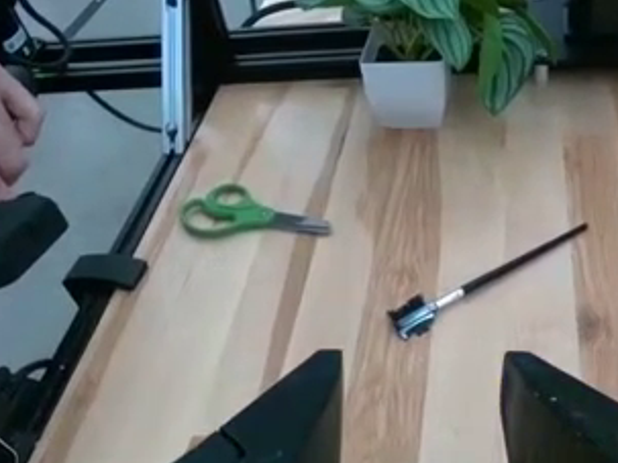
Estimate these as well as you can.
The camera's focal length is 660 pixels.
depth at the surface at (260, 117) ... 0.624 meters.
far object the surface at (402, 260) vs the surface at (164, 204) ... The surface at (164, 204).
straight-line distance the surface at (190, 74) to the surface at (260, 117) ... 0.082 meters.
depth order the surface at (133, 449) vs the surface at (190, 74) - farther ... The surface at (190, 74).
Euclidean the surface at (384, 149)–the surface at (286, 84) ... 0.155 meters.
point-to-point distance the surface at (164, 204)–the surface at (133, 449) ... 0.222 meters.
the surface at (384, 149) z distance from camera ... 0.552 meters.
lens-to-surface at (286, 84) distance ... 0.658 meters.
